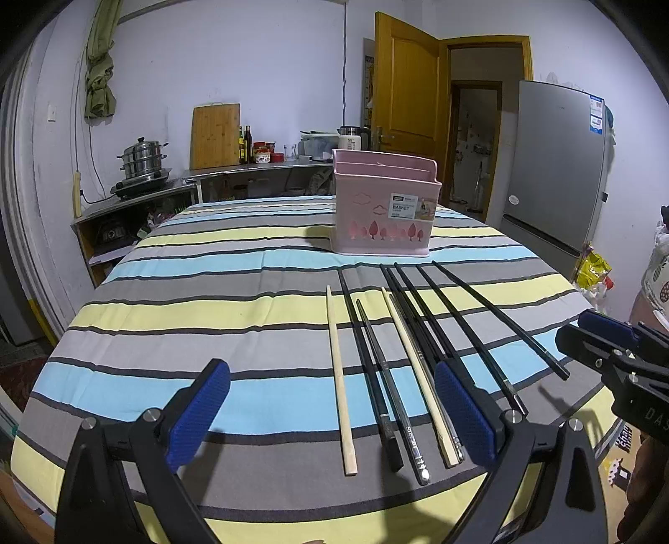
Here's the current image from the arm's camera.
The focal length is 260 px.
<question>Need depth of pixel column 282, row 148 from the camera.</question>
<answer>The camera is 1.567 m from pixel column 282, row 148.</answer>
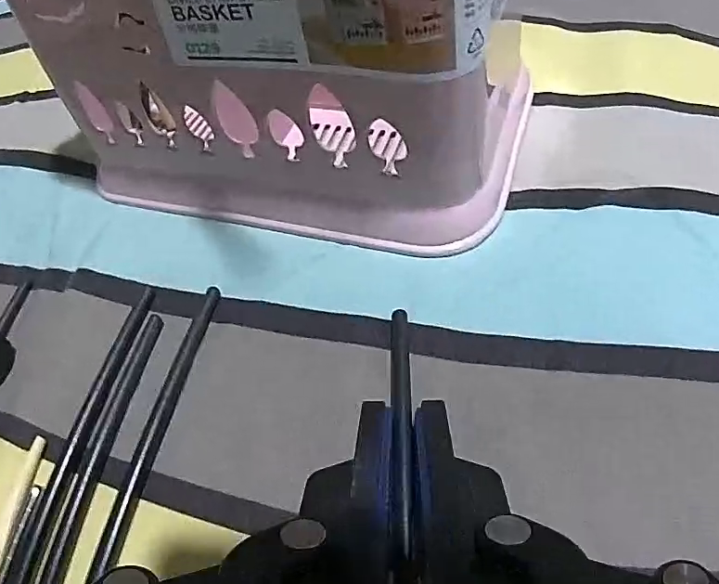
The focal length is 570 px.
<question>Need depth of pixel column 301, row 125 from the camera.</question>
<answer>The camera is 0.135 m from pixel column 301, row 125.</answer>
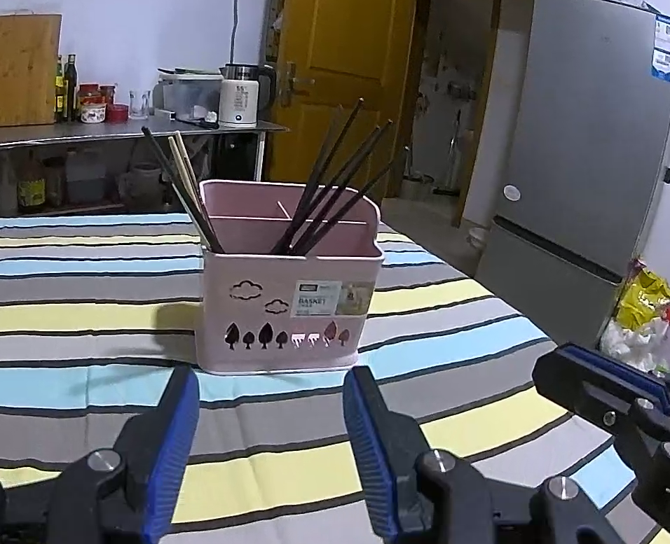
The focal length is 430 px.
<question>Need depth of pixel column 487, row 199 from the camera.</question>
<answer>The camera is 3.117 m from pixel column 487, row 199.</answer>
